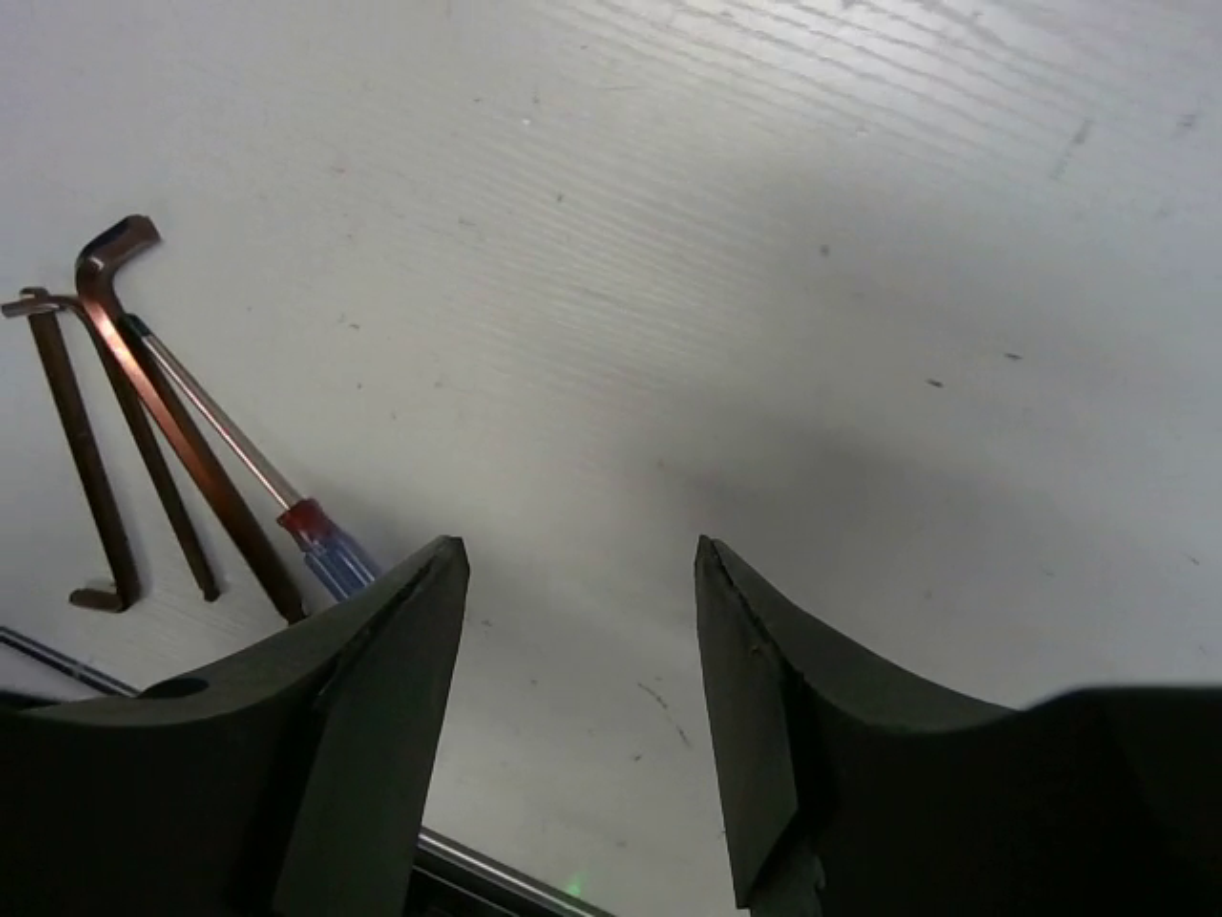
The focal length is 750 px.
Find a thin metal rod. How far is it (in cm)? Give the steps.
Position in the image: (249, 453)
Opposite edges: (128, 319), (292, 503)
Size in the image = √((292 - 128)² + (503 - 319)²) = 246 px
Real size ≈ 9.5 cm
Distance = focal length × real size / size in the image = 750 × 9.5 / 246 = 29.0 cm
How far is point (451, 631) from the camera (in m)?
0.136
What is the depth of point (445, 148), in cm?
23.3
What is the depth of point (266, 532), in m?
0.322
